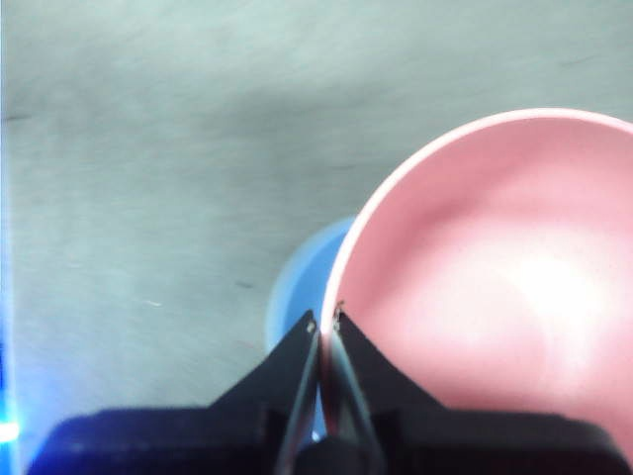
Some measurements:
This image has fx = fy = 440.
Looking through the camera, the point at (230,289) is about 31 cm away.
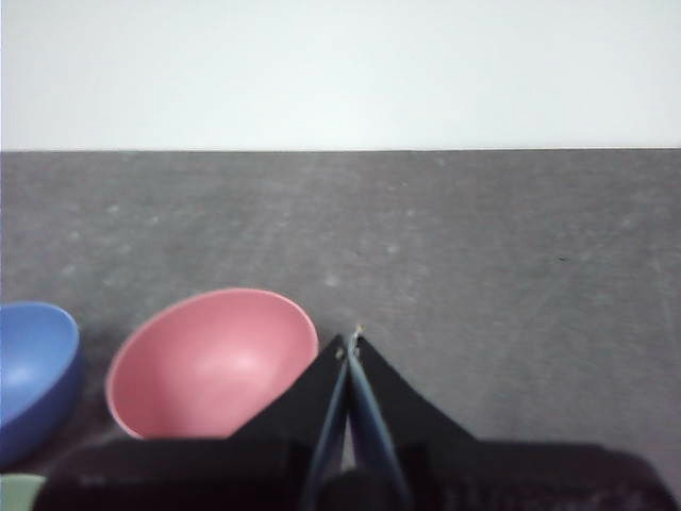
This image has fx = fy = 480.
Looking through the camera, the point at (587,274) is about 51 cm away.
